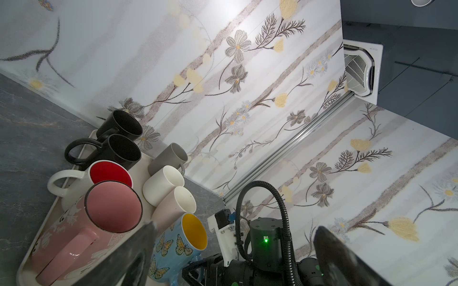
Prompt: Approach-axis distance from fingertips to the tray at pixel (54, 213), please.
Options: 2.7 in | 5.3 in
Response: 5.3 in

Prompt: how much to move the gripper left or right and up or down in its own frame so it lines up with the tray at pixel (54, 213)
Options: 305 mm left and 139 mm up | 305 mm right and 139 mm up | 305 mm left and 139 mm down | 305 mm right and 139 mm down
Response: 305 mm left and 139 mm down

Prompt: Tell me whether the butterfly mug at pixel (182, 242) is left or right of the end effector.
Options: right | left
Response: left

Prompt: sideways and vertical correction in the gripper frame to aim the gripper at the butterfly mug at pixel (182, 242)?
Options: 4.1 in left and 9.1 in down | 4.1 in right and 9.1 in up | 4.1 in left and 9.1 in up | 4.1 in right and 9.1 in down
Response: 4.1 in left and 9.1 in down

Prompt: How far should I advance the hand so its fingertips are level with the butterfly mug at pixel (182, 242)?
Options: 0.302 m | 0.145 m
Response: 0.145 m

